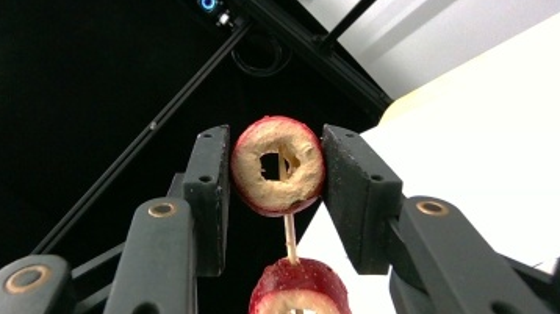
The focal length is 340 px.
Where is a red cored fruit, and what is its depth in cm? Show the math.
Location: (277, 135)
Opposite edges: (267, 116), (286, 212)
Size in the image = √((286 − 267)² + (212 − 116)²) = 98 px
True size ≈ 3.1 cm
Depth = focal length × true size / size in the image = 340 × 3.1 / 98 = 10.8 cm
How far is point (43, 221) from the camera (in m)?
1.096
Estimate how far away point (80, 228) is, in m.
1.113
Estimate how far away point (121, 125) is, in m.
1.235
